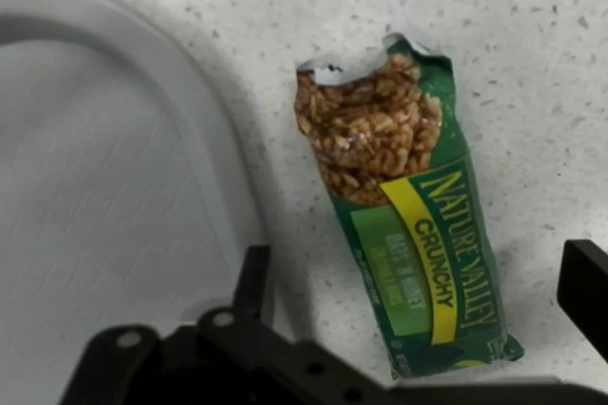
Prompt: open gripper how much for the green Nature Valley granola bar, in cm?
Response: 4.0 centimeters

Prompt: For the green Nature Valley granola bar and the grey tray, whose distance to the camera is larger?
Response: The grey tray

